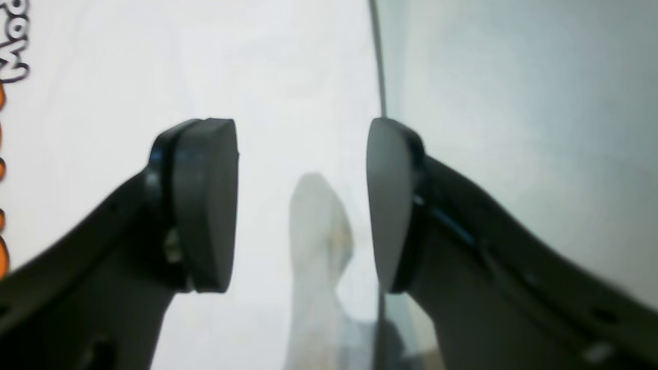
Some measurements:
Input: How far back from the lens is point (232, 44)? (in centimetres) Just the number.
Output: 19.6
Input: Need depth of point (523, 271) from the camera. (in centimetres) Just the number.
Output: 6.2
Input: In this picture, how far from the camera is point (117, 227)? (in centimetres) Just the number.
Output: 7.4
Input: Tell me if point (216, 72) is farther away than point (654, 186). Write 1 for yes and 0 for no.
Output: 1
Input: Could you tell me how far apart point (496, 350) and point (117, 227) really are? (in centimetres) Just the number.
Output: 6.8
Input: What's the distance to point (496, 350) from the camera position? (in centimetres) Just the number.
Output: 6.6
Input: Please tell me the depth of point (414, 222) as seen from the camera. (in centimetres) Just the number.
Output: 8.3
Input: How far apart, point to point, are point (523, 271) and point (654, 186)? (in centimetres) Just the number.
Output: 10.7
